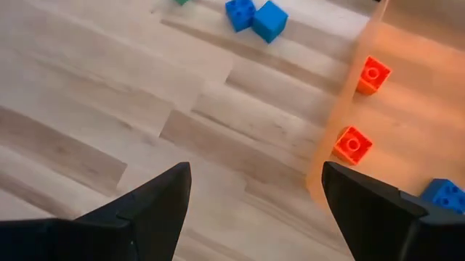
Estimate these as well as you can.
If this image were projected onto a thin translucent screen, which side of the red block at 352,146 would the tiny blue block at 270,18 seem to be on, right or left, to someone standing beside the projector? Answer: Left
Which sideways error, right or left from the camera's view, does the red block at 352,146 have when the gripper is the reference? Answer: Right
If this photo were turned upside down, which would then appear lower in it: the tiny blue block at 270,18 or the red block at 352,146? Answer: The tiny blue block
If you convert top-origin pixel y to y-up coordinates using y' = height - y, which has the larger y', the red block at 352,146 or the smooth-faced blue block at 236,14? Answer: The smooth-faced blue block
